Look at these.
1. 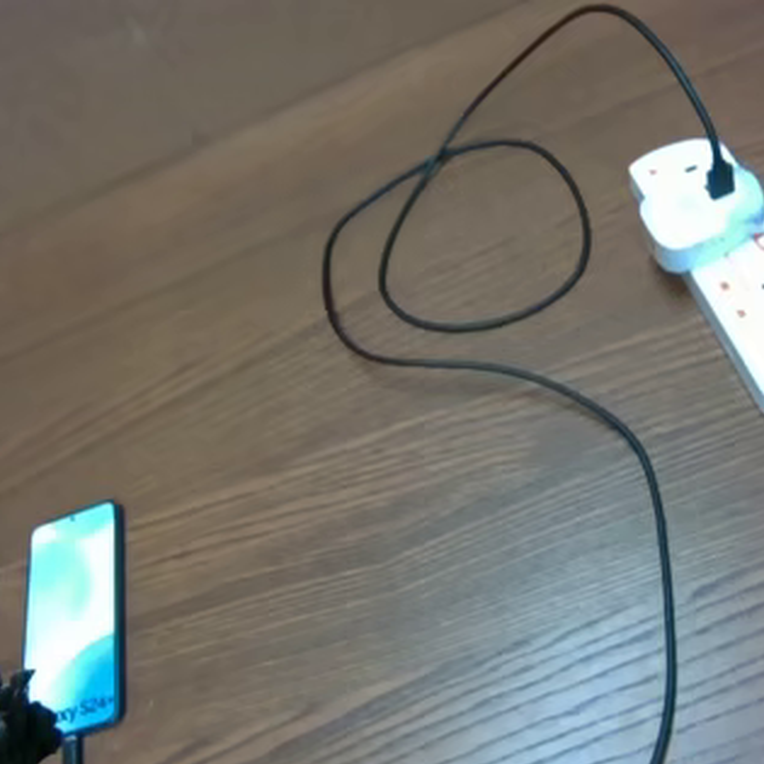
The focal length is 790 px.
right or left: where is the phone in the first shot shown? Left.
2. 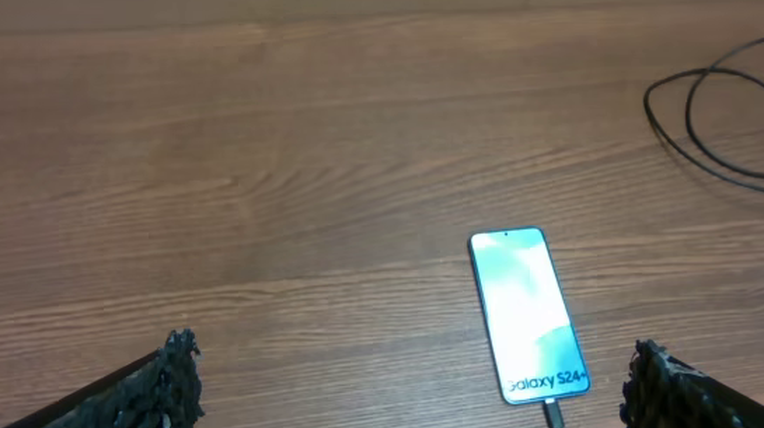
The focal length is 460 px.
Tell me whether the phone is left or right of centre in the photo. Right.
